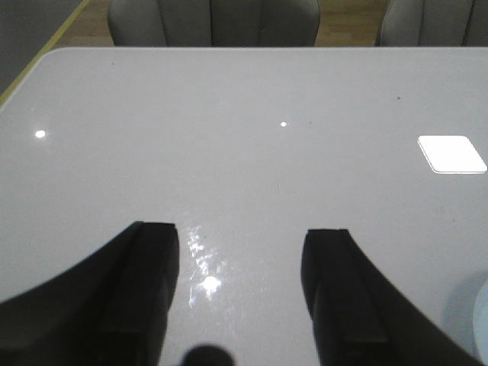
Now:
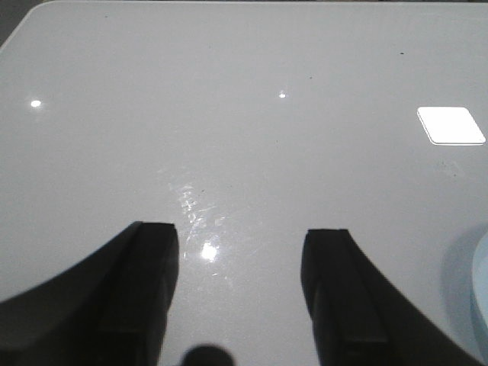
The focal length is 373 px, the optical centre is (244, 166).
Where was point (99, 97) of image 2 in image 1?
[105, 143]
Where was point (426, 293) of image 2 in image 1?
hidden
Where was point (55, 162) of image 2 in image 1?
[61, 210]
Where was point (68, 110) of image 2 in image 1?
[75, 157]
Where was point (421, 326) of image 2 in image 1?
on the gripper
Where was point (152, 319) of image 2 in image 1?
on the gripper
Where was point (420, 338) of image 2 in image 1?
on the gripper
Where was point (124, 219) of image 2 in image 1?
hidden
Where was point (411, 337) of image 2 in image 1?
on the gripper
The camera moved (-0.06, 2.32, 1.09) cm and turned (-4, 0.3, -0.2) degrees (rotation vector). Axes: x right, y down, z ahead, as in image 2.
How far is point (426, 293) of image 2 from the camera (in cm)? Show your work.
In image 1: hidden, so can't triangulate
Estimated depth ~ 32.2 cm
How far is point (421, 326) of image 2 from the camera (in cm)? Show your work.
In image 1: it moves with the camera, so can't triangulate
Estimated depth ~ 7.4 cm
